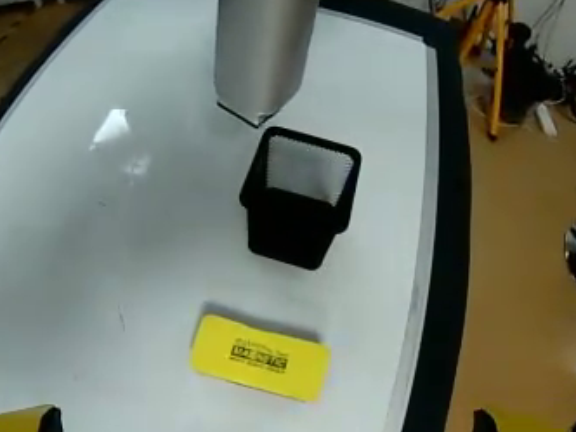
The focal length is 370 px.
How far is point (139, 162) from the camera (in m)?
0.38
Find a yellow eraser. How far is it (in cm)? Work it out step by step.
Location: (271, 361)
Opposite edges: (195, 341), (323, 375)
Apparent size = √((323 - 195)² + (375 - 341)²) = 132 px
Physical size ≈ 10.7 cm
Distance = focal length × physical size / apparent size = 370 × 10.7 / 132 = 30.0 cm
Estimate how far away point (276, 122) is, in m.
0.40
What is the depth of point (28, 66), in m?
0.44
